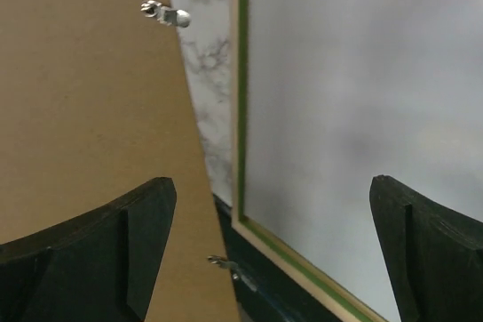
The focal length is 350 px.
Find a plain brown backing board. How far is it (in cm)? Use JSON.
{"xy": [98, 120], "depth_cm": 19.3}
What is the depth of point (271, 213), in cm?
40.9
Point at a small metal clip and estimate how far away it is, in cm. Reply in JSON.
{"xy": [153, 9], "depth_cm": 16.0}
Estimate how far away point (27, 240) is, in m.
0.081
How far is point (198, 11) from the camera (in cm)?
46.1
